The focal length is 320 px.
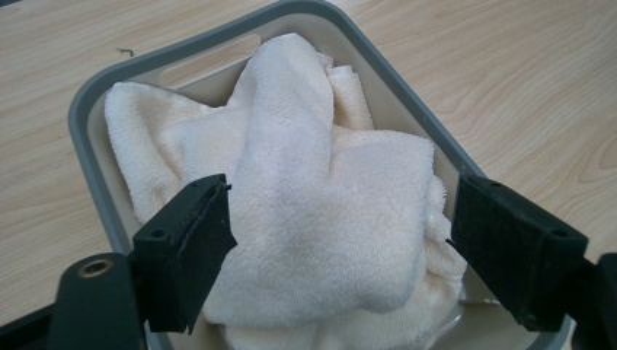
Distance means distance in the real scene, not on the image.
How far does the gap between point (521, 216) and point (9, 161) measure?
363 mm

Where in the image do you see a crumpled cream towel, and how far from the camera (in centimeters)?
(320, 197), 14.3 centimeters

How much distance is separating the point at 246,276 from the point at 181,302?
0.08 m

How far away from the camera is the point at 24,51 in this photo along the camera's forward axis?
0.31 metres

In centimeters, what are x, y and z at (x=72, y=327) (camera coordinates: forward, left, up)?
(4.9, 3.7, -2.4)

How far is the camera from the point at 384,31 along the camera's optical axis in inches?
13.64

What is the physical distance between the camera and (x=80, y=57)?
1.029ft

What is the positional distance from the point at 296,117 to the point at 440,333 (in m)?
0.16

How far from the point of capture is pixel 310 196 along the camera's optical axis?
0.14 m

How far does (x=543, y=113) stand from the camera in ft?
1.03

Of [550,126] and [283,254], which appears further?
[550,126]

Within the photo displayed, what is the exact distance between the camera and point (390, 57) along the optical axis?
332mm

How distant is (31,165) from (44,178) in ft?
0.06

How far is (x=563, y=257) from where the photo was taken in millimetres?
64

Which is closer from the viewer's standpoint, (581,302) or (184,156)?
(581,302)

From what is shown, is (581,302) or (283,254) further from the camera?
(283,254)

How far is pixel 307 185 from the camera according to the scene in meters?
0.15

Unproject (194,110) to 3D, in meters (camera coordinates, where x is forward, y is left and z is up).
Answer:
(0.243, 0.088, 0.050)
